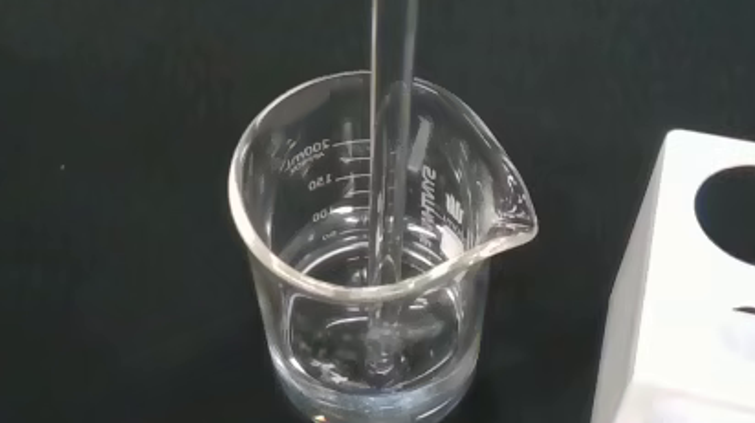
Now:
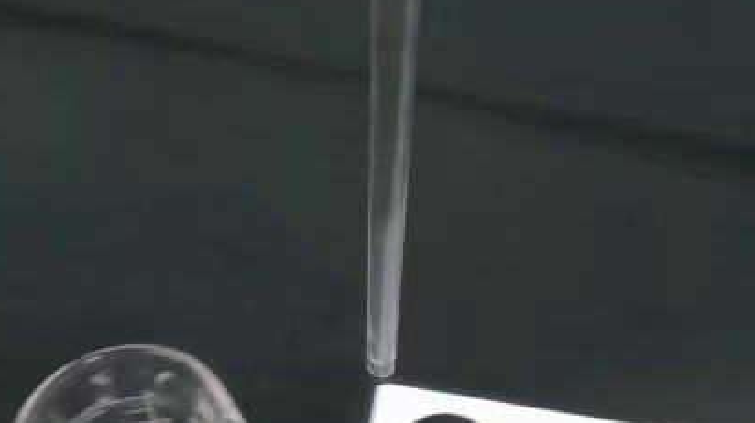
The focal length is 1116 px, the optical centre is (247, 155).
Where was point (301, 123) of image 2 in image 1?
out of view
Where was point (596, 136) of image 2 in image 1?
out of view
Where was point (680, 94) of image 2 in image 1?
out of view
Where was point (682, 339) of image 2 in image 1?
out of view
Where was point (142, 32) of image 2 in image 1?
out of view
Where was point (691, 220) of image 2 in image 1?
out of view
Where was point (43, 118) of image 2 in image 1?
out of view
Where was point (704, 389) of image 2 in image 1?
out of view
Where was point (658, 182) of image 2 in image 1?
out of view
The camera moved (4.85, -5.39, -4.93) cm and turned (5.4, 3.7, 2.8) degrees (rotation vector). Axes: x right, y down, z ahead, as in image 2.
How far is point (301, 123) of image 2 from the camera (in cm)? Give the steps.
In image 1: out of view, so can't triangulate
Estimated depth ≈ 52.9 cm
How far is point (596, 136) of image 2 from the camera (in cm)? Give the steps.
In image 1: out of view, so can't triangulate
Estimated depth ≈ 51.0 cm
